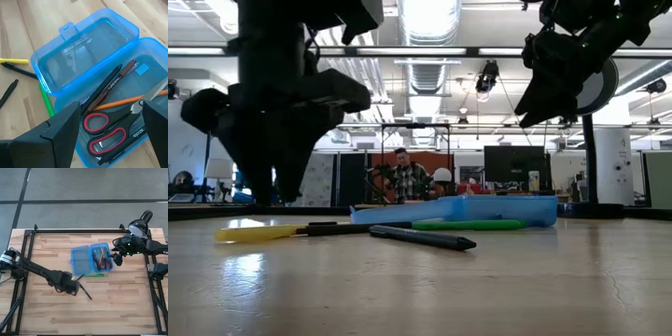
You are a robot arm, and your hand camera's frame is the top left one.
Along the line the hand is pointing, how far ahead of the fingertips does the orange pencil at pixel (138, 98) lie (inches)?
5.6
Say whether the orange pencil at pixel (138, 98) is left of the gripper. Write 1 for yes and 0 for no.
0
